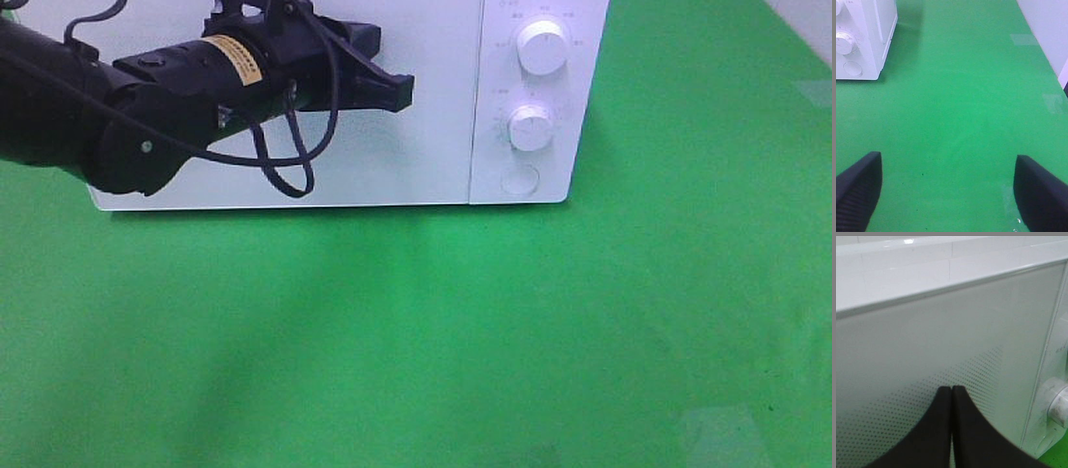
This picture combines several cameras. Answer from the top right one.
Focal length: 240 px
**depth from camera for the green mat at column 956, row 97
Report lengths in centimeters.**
~51.2 cm

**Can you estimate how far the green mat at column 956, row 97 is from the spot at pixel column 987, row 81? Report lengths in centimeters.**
~8.7 cm

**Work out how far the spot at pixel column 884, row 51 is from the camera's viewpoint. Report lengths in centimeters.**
~54.7 cm

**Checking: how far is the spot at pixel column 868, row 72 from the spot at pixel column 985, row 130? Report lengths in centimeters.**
~26.5 cm

